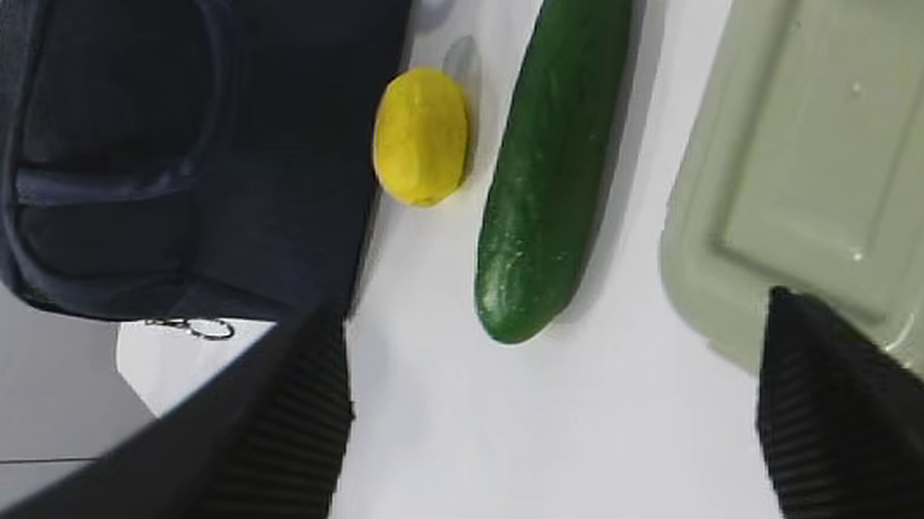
**Tell me the along-axis distance from the gripper's tips to the cucumber at column 544, row 194. Reply in plain English.**
To be level with the cucumber at column 544, row 194, the gripper must still advance 7.9 inches.

**The bag at column 201, row 33: still ahead of the fingertips after they advance 8 inches in the direction they face? Reply YES or NO.**
YES

**Looking at the image, is the bag at column 201, row 33 situated on the gripper's left or right? Reply in plain English.**
Relative to the end effector, the bag at column 201, row 33 falls on the left.

**Is the lemon at column 421, row 137 leftward or rightward of the gripper? Reply in plain English.**
The lateral correction needed for the lemon at column 421, row 137 is to the left.

